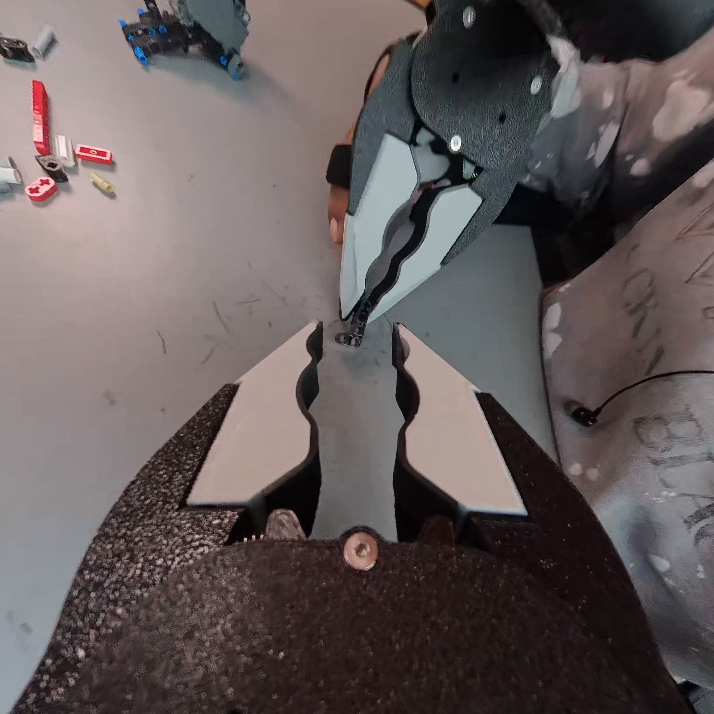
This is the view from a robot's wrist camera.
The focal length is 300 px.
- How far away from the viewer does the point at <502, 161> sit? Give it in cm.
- about 15.5cm
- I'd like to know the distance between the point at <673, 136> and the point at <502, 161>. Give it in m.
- about 0.201m
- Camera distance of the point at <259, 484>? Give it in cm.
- about 6.6cm
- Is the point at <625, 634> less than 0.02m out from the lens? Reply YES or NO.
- NO
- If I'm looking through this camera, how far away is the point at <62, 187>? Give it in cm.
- about 17.1cm
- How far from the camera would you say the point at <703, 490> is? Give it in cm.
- about 16.4cm
